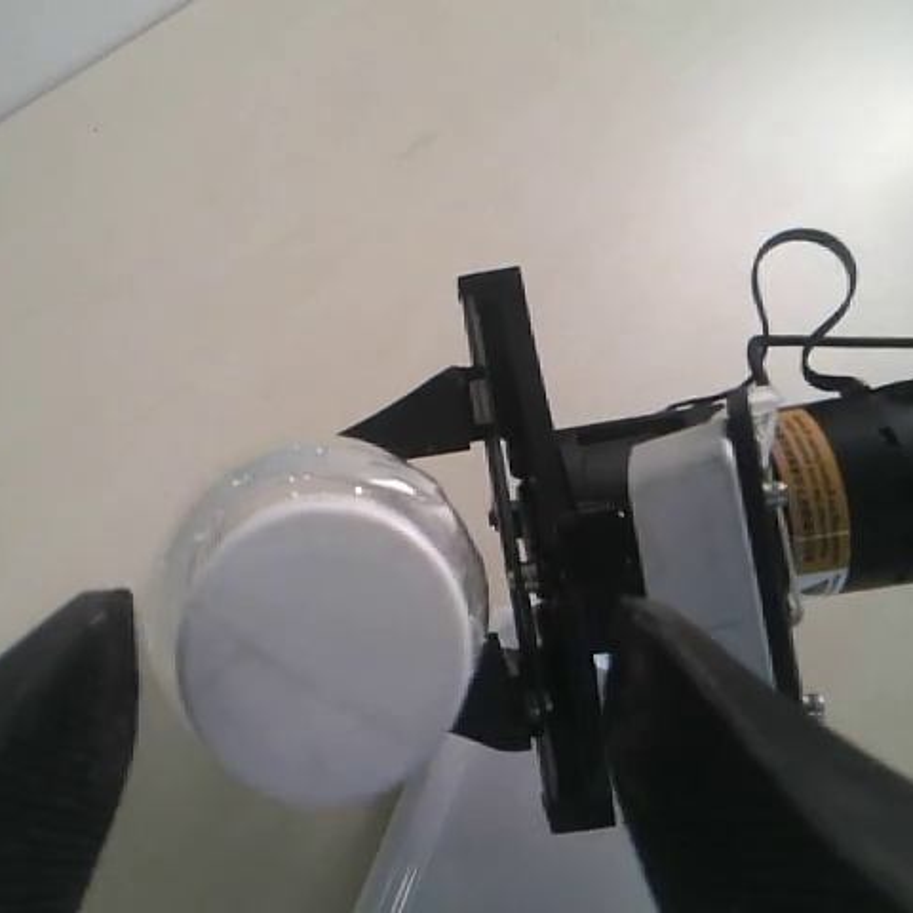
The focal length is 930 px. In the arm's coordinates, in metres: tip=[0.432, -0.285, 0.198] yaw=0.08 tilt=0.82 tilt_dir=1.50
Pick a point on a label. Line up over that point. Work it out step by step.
Label: at (818, 508)
Where the gripper would land: (385, 664)
Offset right in the image ~ 0.133 m
Offset up in the image ~ 0.064 m
Image right, in the arm's axes = (cos(yaw), sin(yaw)) = (cos(0.08), sin(0.08)) = (0.997, 0.080)
Image up, in the arm's axes = (-sin(yaw), cos(yaw)) = (-0.080, 0.997)
Move = offset right * image right + offset up * image up = 0.133 * (0.997, 0.080) + 0.064 * (-0.080, 0.997) = (0.127, 0.074) m
Target = tip + move = (0.432, -0.285) + (0.127, 0.074) = (0.559, -0.211) m
Length of the move = sqrt(0.127**2 + 0.074**2) = 0.147 m
Already lined up (within 0.02 m)? 0.147 >= 0.02, so no
